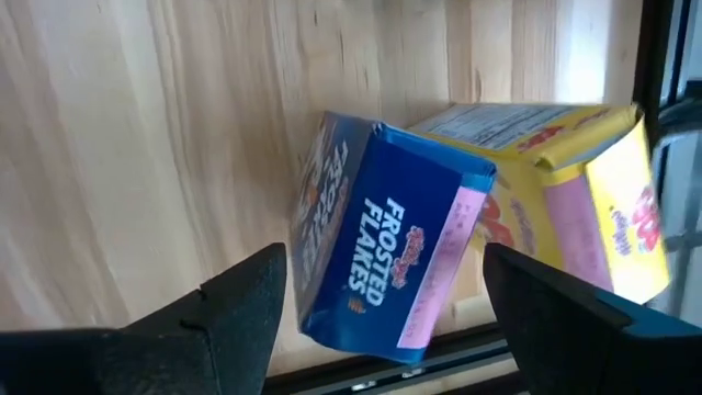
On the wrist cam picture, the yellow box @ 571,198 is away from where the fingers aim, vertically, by 1.7 centimetres up.
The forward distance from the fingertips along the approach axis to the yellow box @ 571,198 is 0.9 centimetres.
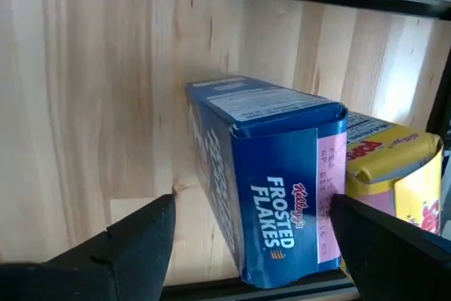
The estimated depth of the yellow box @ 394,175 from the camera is 10.4 centimetres.
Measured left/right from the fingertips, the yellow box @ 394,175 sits 4.9 centimetres right.
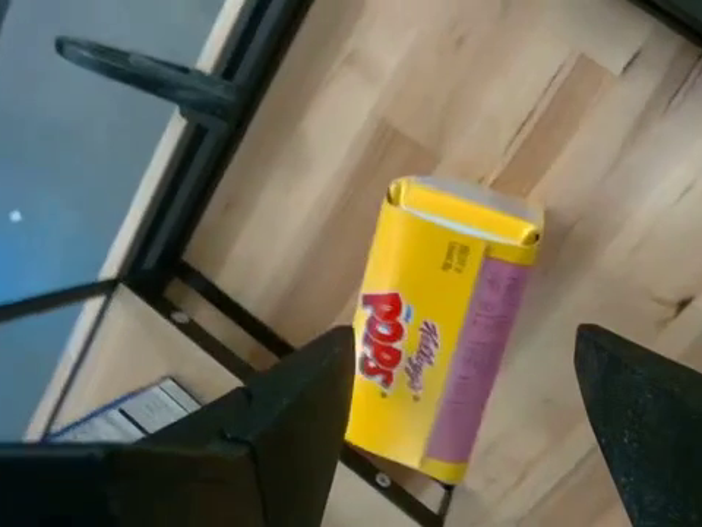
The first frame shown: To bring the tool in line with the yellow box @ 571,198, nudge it right.
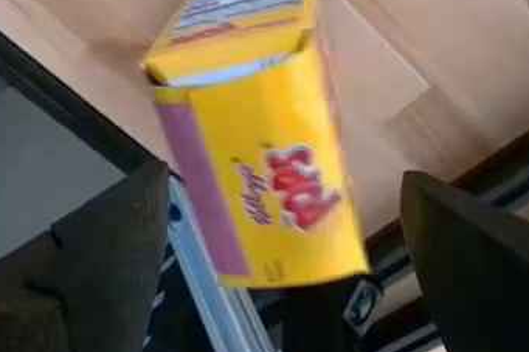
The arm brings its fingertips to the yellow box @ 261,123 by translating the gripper 0.6 centimetres left, 1.3 centimetres up and 0.9 centimetres forward.
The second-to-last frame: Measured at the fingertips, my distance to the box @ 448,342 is 0.9 centimetres.
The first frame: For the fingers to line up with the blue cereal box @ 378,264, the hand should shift 0.5 centimetres left.
